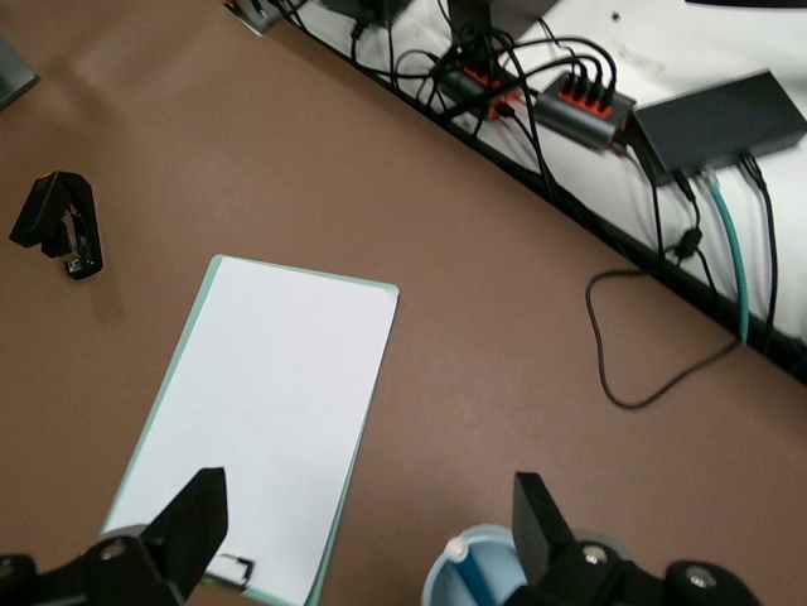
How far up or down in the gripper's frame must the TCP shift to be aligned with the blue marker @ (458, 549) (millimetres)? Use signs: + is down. +110
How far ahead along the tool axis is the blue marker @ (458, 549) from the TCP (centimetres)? 13.0
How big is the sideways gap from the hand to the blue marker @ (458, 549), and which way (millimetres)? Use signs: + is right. +45
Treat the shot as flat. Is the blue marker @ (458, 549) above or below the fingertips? below
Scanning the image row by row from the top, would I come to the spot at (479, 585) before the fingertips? no
